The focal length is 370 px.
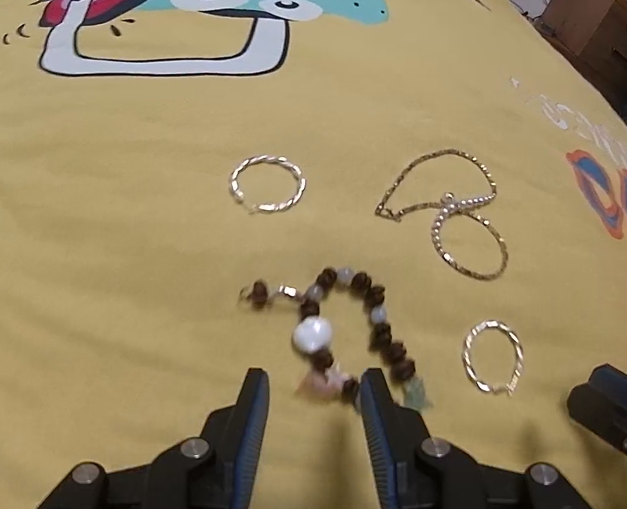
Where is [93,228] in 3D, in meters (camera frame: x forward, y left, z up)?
(0.164, 0.113, 0.015)

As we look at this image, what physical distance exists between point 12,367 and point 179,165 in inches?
5.46

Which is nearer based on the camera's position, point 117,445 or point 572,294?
point 117,445

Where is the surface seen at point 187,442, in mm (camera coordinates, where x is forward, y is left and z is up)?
(75, 30, -44)

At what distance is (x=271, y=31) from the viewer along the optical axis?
29.3cm

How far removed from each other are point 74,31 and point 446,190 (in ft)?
1.258

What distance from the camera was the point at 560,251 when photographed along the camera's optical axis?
8.88 inches

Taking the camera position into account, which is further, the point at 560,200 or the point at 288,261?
the point at 560,200

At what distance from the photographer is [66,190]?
0.564ft

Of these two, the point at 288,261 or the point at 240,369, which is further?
the point at 288,261

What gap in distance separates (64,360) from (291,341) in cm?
10.4

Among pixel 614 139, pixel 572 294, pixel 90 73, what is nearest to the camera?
pixel 572 294

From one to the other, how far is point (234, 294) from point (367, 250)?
0.235 feet

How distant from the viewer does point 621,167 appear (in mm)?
358

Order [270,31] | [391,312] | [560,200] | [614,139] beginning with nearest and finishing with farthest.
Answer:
[391,312]
[560,200]
[270,31]
[614,139]

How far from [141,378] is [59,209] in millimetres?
106

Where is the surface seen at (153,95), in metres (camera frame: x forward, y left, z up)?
(0.222, 0.110, 0.112)

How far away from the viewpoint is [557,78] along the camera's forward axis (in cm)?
49.7

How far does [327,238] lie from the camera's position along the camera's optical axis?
18.7cm

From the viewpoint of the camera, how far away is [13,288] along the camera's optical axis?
5.47 inches

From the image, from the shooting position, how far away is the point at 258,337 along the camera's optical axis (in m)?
0.155

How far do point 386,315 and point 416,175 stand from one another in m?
0.102

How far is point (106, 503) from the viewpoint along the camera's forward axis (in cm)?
5.7
